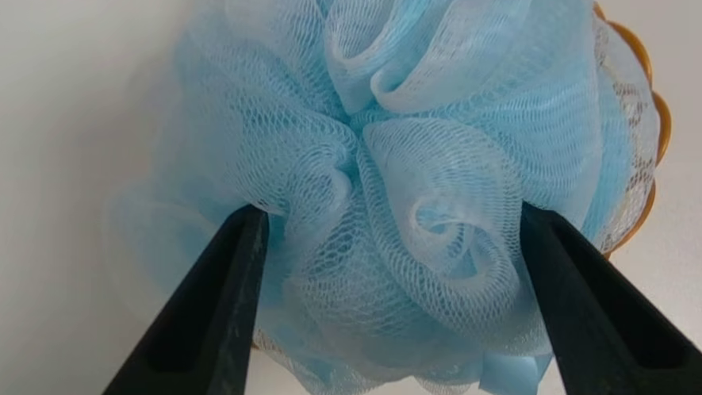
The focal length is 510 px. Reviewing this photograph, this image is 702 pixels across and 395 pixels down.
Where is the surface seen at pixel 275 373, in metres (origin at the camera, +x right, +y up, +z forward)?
(-0.036, -0.083, 0.237)

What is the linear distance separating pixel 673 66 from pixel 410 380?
0.605ft

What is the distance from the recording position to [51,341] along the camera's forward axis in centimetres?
25.2

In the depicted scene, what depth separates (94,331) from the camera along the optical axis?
0.250m

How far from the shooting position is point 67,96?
10.40 inches

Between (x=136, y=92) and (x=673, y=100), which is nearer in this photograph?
(x=673, y=100)

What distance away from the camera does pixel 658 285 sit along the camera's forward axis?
0.736 feet

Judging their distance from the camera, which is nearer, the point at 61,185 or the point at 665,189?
the point at 665,189

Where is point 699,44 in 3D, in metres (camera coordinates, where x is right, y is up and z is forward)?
(0.155, 0.068, 0.231)

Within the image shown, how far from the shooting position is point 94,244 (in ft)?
0.834

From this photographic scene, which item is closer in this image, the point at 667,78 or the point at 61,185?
the point at 667,78

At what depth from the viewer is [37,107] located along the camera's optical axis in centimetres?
26.5

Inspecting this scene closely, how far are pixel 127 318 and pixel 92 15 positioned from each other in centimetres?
15.6

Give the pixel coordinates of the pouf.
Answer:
[414, 143]

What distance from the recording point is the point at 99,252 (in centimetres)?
25.4

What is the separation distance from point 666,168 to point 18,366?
1.075ft

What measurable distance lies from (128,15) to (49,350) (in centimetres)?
17.5

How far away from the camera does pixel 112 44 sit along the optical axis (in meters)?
0.264
